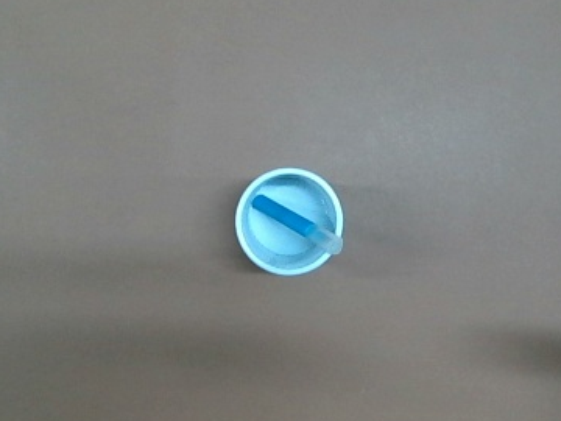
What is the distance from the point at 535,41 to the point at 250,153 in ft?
0.980

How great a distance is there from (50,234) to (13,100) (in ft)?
0.441

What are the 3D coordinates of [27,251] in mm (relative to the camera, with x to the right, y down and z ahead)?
(-251, 42, 610)

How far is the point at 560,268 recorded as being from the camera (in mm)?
590

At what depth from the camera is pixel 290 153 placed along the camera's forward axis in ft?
1.956

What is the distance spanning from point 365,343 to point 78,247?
30.2cm

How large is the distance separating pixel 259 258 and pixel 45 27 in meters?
0.311

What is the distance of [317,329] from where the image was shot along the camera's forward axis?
23.72 inches

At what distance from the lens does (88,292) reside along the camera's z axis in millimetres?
609

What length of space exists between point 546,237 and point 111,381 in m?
0.462

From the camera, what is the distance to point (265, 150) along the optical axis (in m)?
0.597

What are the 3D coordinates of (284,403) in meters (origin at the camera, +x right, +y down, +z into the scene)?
(0.004, 0.197, 0.607)

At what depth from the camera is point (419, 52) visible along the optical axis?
23.12 inches

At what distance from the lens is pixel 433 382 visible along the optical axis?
23.61 inches

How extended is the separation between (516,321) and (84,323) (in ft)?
1.430

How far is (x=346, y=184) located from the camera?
1.954ft

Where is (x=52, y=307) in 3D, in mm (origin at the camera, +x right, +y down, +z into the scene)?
(-228, 98, 611)

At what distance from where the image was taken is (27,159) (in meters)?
0.606
